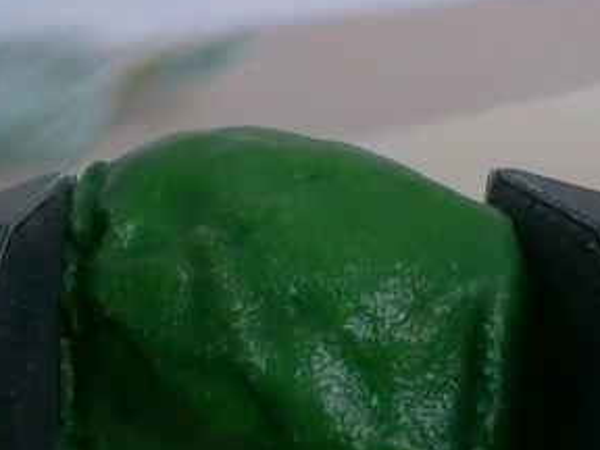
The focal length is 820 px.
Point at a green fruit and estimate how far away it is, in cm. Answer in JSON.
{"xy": [296, 313], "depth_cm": 7.5}
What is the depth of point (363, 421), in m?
0.071
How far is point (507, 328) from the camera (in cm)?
8.0
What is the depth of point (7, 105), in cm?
42.4
